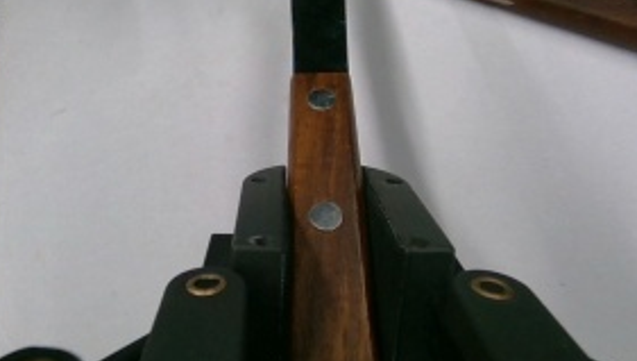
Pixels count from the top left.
**Question:** The point at (411,7) vs the knife seen at (334,273): is the first one nearer the camera? Write 1 for yes and 0 for no.
**Answer:** 0

**Question:** The point at (150,78) vs the point at (554,196): is the first one nearer the camera? Write 1 for yes and 0 for no.
**Answer:** 0

**Question:** The point at (341,300) vs the point at (105,48): is the first one nearer the camera? Write 1 for yes and 0 for no.
**Answer:** 1

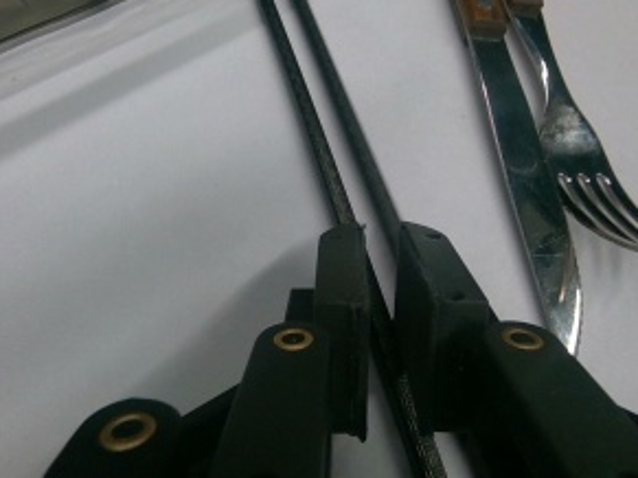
**Question:** The point at (77,44) vs the white bench seen at (90,244): is the first one nearer the camera? Write 1 for yes and 0 for no.
**Answer:** 0

**Question:** The point at (137,444) vs the point at (522,3): is the first one nearer the camera? Write 1 for yes and 0 for no.
**Answer:** 1

**Question:** The point at (422,365) vs the point at (503,86): is the first one nearer the camera? Write 1 for yes and 0 for no.
**Answer:** 1

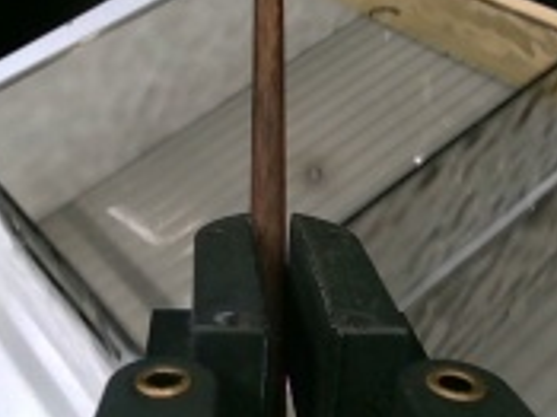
**Question:** The point at (323,30) vs the point at (208,211): is the first one nearer the camera? Write 1 for yes and 0 for no.
**Answer:** 0

**Question:** The point at (498,370) vs the point at (112,74): is the first one nearer the camera? Write 1 for yes and 0 for no.
**Answer:** 1

**Question:** The point at (173,74) vs the point at (11,4): is the first one nearer the camera? Write 1 for yes and 0 for no.
**Answer:** 1

